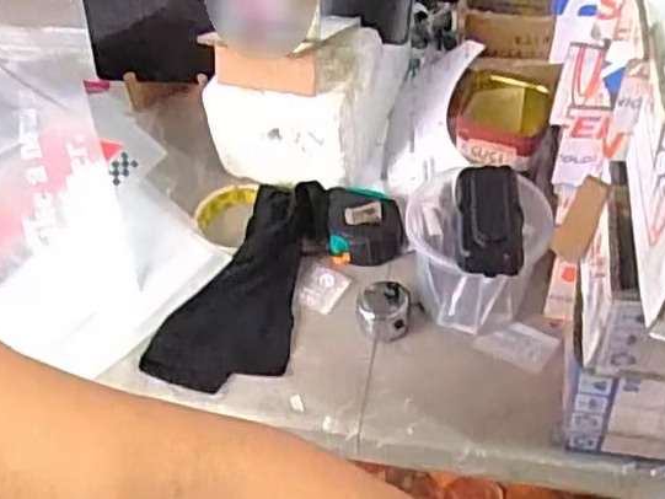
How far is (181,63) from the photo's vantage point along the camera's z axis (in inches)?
44.86

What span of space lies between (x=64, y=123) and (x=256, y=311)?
249 mm

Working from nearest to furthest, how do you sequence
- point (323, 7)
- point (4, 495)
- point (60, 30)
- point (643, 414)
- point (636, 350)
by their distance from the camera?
point (4, 495)
point (636, 350)
point (643, 414)
point (323, 7)
point (60, 30)

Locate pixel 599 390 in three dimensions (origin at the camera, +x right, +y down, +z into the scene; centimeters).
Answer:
(16.9, 8.9, 51.6)

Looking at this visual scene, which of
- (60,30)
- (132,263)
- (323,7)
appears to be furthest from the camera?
(60,30)

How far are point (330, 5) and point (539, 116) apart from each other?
256mm

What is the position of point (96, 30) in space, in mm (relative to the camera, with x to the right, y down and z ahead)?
(-333, -310, 1168)

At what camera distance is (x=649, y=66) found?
16.62 inches

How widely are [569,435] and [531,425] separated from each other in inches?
1.38

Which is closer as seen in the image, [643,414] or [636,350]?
[636,350]

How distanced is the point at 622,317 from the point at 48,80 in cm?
65.9

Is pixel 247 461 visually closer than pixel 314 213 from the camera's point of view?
Yes

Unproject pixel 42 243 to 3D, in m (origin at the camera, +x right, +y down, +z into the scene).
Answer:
(-0.257, -0.005, 0.734)

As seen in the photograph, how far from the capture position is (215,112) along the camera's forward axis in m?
0.833

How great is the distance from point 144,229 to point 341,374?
9.43 inches

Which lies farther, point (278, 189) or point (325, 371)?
point (278, 189)

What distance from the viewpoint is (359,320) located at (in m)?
0.726

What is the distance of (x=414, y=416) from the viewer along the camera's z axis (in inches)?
25.93

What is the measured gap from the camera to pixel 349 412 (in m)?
0.666

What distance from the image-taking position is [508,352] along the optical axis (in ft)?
2.298

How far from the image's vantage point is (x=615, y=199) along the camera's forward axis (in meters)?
0.489

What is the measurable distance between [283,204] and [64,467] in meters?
0.513

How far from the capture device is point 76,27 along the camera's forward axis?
109.8 centimetres
